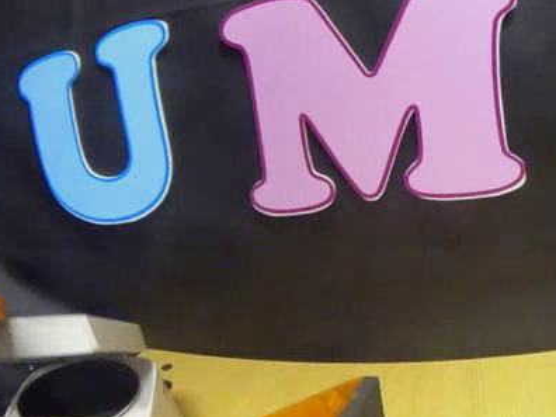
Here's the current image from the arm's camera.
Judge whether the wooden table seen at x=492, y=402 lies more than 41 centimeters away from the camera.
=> Yes
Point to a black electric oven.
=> The camera can't see the black electric oven from here.
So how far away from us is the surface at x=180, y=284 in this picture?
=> The surface at x=180, y=284 sits about 74.7 centimeters away.
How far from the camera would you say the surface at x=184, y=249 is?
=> Close to 70.5 centimeters.
